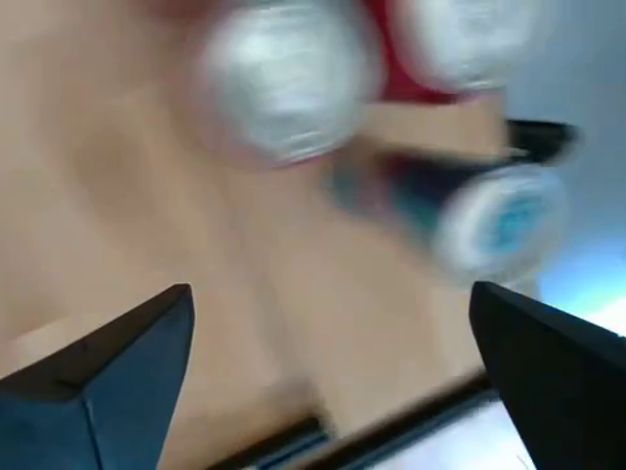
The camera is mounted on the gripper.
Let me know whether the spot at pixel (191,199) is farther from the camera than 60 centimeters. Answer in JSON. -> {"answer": false}
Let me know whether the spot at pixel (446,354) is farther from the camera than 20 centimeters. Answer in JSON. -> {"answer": true}
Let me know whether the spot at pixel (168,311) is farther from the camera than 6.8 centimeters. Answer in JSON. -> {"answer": true}
